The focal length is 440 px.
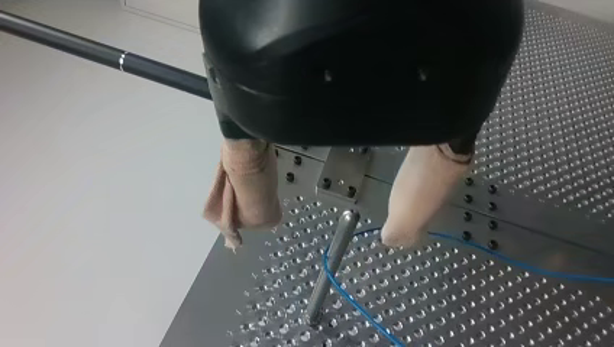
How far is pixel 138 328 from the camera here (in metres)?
1.041

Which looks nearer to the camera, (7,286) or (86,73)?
(7,286)

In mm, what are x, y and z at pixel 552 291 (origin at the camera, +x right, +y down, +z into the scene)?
(259, 113, 476)

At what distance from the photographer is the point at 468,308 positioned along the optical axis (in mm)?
440

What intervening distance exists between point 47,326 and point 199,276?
812mm

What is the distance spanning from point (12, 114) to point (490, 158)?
144.3 centimetres

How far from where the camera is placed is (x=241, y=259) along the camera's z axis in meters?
0.430

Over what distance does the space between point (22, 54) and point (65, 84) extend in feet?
0.793

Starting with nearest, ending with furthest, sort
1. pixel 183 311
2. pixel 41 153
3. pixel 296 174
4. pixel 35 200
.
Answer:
pixel 183 311 → pixel 296 174 → pixel 35 200 → pixel 41 153

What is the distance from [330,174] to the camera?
0.520m

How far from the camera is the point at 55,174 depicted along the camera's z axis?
127.5cm

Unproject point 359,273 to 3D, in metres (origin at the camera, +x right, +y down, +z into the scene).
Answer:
(0.048, 0.088, 0.444)

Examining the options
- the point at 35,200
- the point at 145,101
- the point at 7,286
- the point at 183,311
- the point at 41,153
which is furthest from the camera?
the point at 145,101

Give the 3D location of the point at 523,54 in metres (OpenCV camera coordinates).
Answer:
(0.392, -0.247, 0.819)

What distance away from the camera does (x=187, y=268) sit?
3.808ft

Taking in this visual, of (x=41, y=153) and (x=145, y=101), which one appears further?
(x=145, y=101)

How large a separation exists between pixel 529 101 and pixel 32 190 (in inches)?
49.15

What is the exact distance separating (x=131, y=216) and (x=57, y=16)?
3.403 ft

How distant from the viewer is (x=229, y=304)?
0.398 metres

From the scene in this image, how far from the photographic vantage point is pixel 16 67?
153.8 cm

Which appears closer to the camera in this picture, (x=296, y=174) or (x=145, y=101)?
(x=296, y=174)

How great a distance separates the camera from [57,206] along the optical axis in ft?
3.970

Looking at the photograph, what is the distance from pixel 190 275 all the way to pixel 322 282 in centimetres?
87.5
